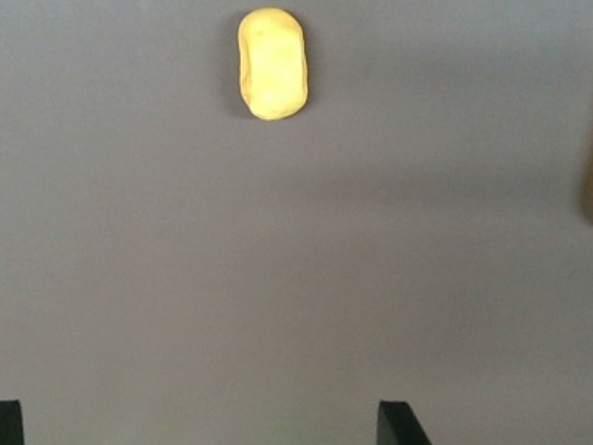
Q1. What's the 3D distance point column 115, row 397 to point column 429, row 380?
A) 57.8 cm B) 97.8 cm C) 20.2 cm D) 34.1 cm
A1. D

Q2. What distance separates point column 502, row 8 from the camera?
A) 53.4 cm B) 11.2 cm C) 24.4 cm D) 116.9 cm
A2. A

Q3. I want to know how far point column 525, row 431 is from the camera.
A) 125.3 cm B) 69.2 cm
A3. B

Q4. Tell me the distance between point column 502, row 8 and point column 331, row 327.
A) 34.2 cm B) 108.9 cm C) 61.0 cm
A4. A

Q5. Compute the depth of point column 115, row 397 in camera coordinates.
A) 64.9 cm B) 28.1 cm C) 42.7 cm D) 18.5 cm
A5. A

